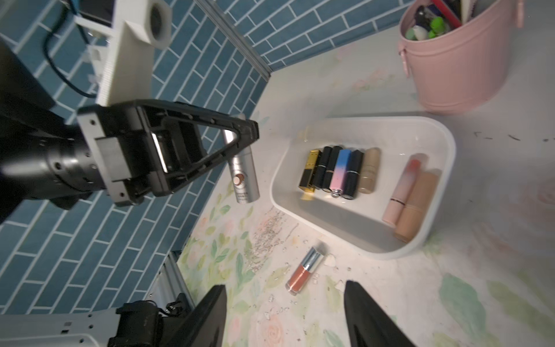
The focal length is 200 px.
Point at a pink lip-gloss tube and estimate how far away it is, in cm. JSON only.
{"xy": [407, 180], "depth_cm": 26.1}
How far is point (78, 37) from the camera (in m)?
0.478
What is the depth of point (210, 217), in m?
0.612
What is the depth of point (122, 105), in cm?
13.3
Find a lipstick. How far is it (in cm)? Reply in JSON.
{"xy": [340, 171], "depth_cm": 33.2}
